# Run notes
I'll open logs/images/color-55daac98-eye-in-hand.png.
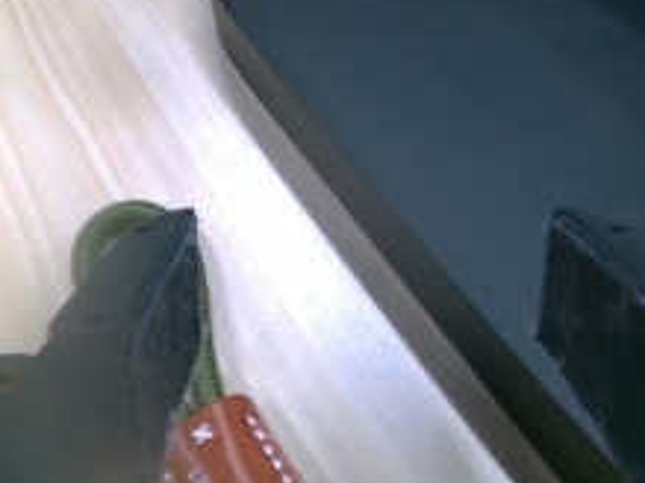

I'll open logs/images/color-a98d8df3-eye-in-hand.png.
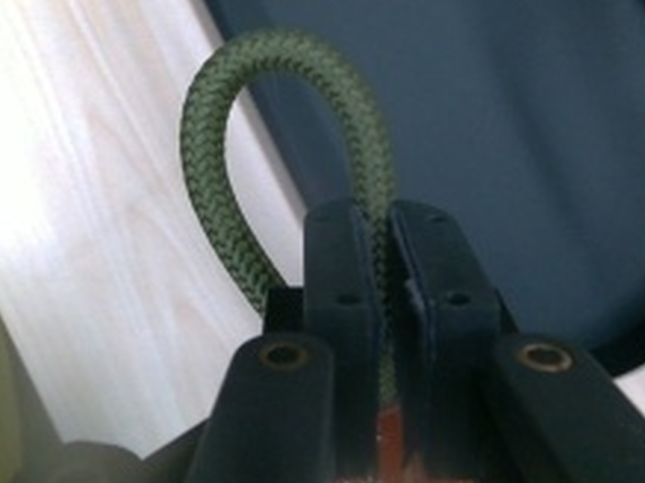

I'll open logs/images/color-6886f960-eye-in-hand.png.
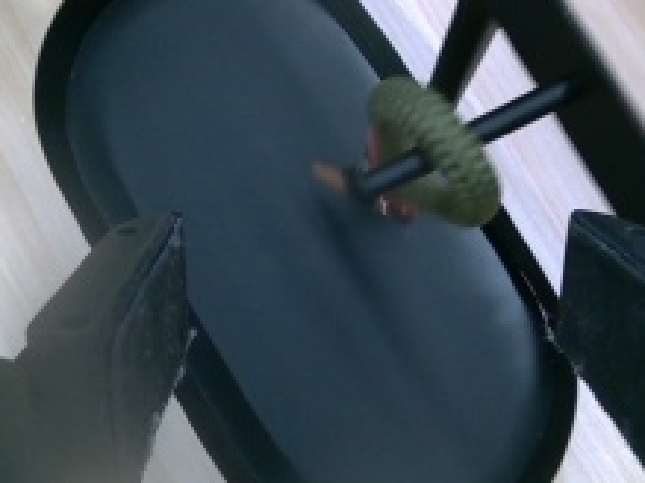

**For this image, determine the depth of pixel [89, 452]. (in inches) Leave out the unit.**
2.8

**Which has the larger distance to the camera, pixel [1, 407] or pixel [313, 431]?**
pixel [313, 431]

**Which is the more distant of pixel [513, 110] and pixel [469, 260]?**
pixel [469, 260]

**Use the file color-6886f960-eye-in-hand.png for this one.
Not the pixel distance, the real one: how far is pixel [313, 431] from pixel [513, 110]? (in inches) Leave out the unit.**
8.3

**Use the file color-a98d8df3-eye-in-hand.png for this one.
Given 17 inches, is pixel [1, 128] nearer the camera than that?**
Yes

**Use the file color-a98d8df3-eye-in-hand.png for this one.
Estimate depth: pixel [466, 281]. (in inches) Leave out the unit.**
3.3

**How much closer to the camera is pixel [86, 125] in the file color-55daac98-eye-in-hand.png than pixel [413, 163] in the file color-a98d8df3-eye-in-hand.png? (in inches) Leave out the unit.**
2.1

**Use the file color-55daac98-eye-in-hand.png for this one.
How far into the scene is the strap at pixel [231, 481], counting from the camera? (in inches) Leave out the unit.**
5.2

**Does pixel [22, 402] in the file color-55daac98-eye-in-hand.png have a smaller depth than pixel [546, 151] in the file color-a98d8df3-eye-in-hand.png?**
Yes

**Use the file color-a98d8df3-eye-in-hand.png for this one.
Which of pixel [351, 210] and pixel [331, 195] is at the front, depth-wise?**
pixel [351, 210]

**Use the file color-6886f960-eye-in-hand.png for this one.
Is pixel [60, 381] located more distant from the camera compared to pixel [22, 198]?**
No

